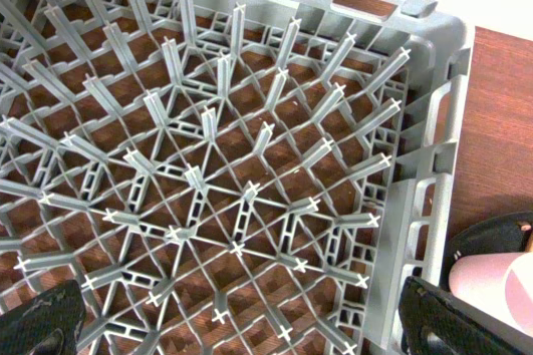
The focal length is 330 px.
Prompt: Please report the left/right offset of the pink cup at x=510, y=284 from the gripper. Answer in centimeters. Number only. Positive means right.
Response: +24.5

